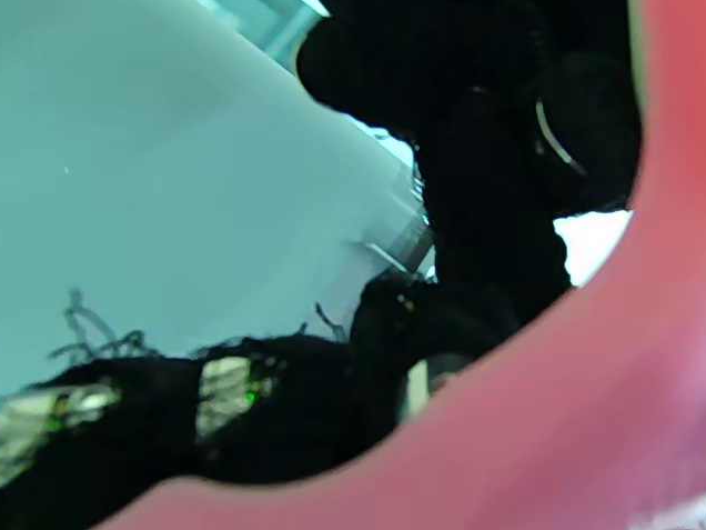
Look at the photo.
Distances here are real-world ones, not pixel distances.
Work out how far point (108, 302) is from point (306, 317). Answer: 5.8cm.
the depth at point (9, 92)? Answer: 18.8cm.
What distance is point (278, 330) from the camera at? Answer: 20.6cm.
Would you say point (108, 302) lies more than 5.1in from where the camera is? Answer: Yes.
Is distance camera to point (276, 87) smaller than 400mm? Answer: Yes.
